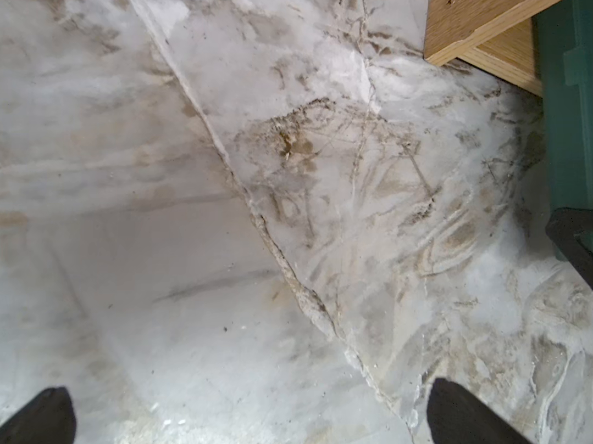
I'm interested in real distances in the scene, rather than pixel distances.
distance from point (404,352) to point (16,182) is roughly 19.6cm
The estimated depth of point (535,32) from the camera is 23.5cm.
In camera coordinates, point (434,117) has a depth of 22.6cm.
Relative to the camera, point (404,352) sits at a depth of 20.8cm.
Seen from the camera, point (123,349) lies at a depth of 14.6cm.
